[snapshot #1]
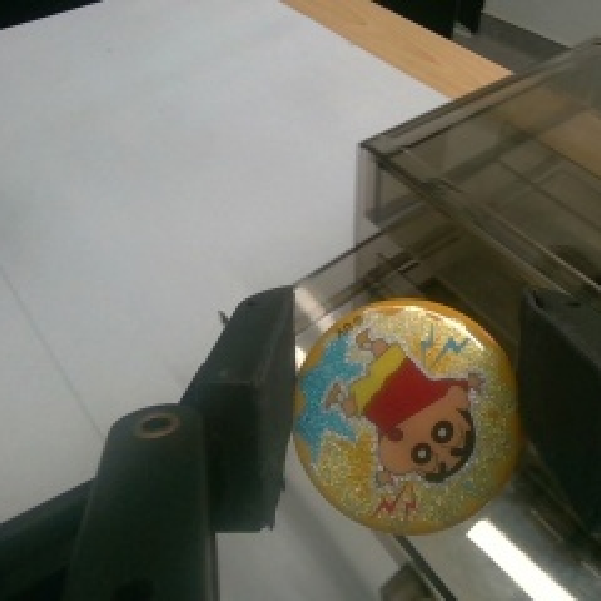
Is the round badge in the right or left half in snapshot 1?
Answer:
right
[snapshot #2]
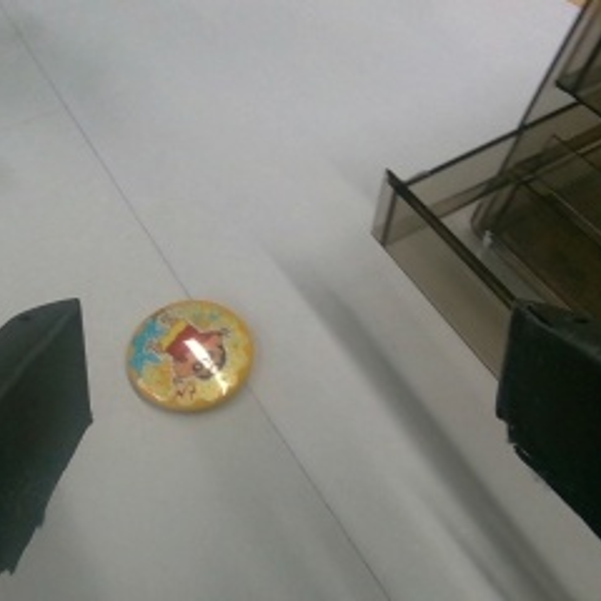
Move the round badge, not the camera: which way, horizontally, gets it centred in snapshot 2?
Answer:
right
